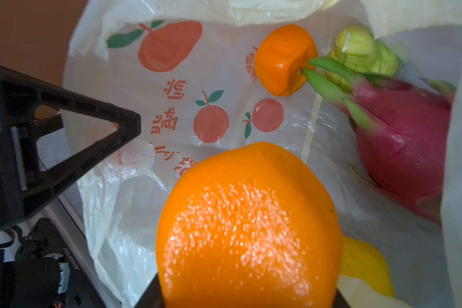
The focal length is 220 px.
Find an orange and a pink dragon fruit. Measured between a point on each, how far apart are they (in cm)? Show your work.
Orange: at (249, 242), depth ≈ 6.4 cm
Pink dragon fruit: at (400, 115), depth ≈ 16.5 cm
Difference in the image plane ≈ 12.6 cm
Depth difference = 16.5 − 6.4 = 10.1 cm
Total distance = √(difference in the image plane² + depth difference²) = √(12.6² + 10.1²) = 16.1 cm
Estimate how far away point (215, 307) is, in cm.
6.1
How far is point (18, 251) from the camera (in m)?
0.338
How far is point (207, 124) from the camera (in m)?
0.275
